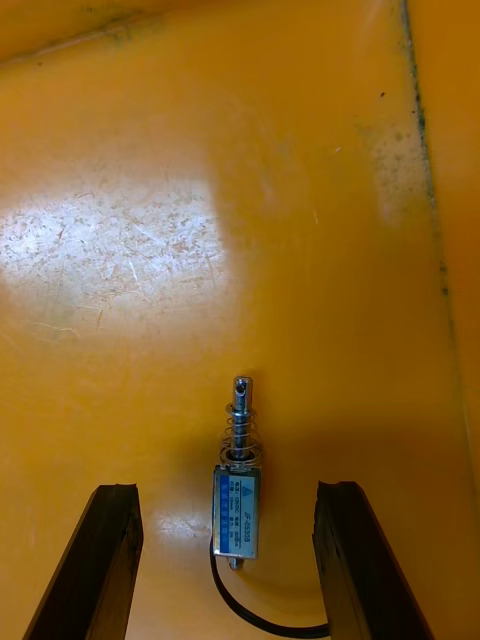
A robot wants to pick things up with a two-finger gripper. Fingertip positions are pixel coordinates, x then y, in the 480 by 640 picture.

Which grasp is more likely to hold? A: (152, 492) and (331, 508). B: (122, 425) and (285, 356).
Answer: A

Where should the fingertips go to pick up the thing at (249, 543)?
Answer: [[186, 451], [297, 459]]

